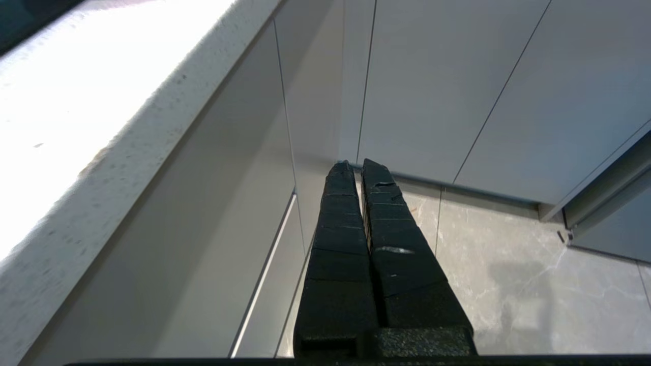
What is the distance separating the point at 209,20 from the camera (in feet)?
0.723

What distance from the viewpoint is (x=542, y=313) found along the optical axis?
899 millimetres

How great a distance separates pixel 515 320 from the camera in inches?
35.00

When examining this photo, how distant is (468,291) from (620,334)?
0.402m

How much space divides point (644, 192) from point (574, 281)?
0.322m

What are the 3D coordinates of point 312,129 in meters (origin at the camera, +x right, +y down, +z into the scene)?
(-0.020, -0.115, 0.635)

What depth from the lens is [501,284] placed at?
36.98 inches

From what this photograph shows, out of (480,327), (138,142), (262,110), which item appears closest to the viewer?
(138,142)

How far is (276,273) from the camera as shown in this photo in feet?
1.977

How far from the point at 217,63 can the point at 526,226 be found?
1093 millimetres

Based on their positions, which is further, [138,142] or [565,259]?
[565,259]

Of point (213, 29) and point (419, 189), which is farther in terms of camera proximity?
point (419, 189)

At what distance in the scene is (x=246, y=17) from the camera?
262 millimetres

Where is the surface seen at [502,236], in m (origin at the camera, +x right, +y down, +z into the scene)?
(0.557, 0.146, 1.016)

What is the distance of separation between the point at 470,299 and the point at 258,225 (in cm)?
73.8

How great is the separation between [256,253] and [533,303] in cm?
85.0

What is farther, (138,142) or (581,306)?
(581,306)

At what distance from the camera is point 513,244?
100.3 cm

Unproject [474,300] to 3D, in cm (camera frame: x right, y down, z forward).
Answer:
(42.5, 31.2, 91.7)

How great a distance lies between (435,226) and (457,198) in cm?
13.4

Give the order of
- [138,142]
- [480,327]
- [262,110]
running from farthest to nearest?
[480,327] → [262,110] → [138,142]

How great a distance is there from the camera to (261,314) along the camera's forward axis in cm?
55.7

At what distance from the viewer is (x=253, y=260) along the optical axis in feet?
1.487
